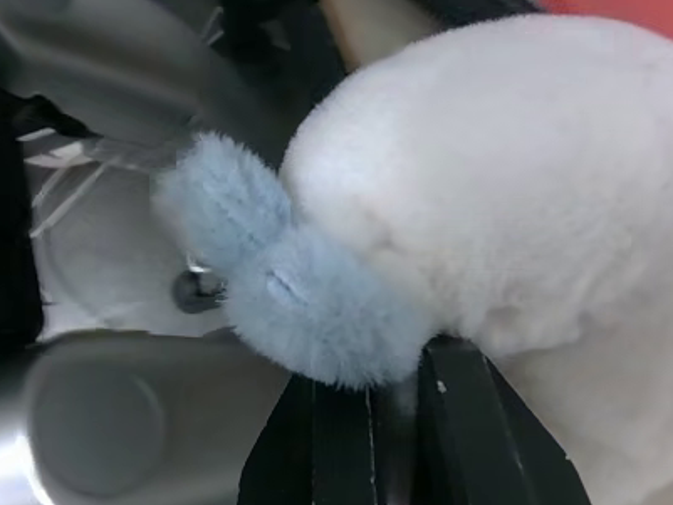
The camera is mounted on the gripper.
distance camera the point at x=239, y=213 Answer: 7.9 centimetres
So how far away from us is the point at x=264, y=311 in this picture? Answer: 7.5 centimetres
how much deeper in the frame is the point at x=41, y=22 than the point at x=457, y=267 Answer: 25.3 centimetres
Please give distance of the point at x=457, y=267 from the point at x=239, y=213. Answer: 2.7 centimetres
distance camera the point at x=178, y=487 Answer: 30.9 centimetres
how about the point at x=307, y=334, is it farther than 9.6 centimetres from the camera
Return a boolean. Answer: false
